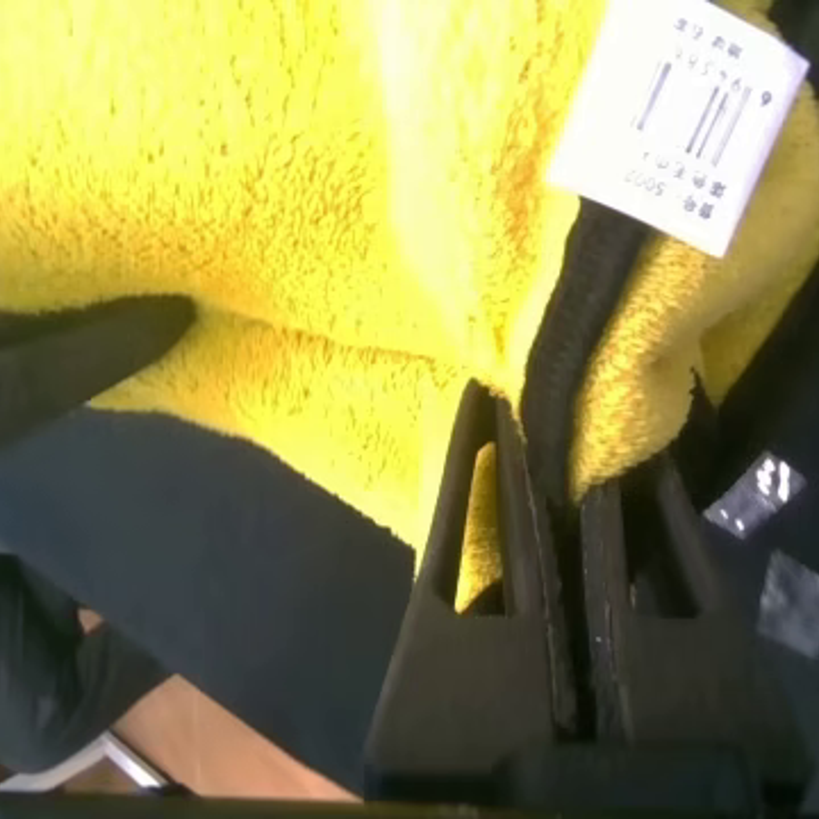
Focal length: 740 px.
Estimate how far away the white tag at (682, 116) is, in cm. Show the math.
Real size ≈ 2.2 cm
Edge pixels: (584, 73), (769, 155)
Apparent size = √((769 - 584)² + (155 - 73)²) = 202 px
Distance from the camera = focal length · real size / apparent size = 740 · 2.2 / 202 = 8.1 cm
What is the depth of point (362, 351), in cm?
12.3
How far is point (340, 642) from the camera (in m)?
0.325
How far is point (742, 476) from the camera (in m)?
0.215
